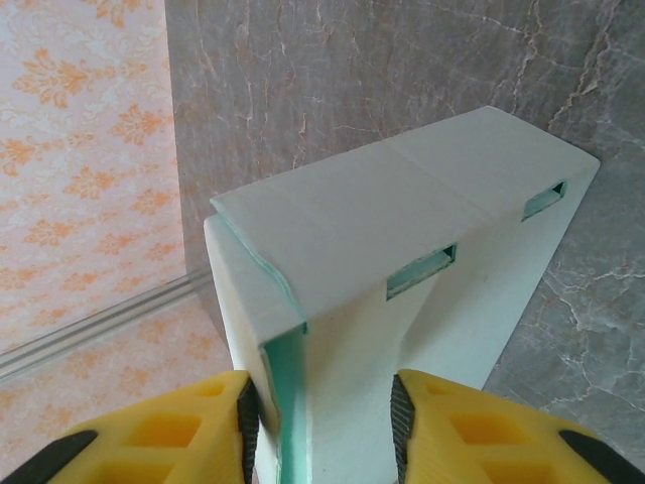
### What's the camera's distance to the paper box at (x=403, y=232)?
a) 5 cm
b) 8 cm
b

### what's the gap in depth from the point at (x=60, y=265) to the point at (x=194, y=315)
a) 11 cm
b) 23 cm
b

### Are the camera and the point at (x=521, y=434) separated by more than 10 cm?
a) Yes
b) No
b

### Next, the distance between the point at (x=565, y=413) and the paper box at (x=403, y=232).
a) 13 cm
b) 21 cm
a

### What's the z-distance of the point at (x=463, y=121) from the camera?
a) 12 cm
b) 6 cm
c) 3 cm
a

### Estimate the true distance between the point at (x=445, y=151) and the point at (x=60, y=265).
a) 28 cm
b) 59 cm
b

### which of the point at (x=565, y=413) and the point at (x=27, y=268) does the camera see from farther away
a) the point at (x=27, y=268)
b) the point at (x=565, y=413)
a

